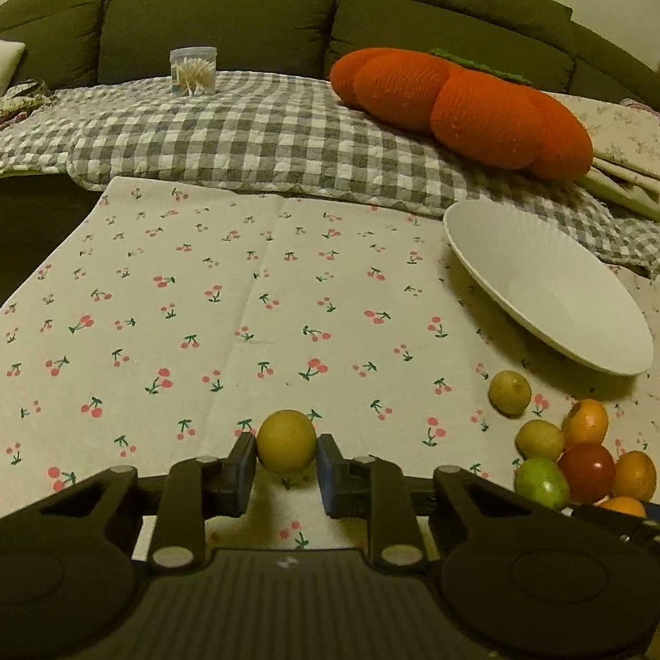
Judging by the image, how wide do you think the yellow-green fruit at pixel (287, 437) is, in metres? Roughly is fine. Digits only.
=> 0.02
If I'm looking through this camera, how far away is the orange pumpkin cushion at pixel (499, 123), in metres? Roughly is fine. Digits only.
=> 0.29
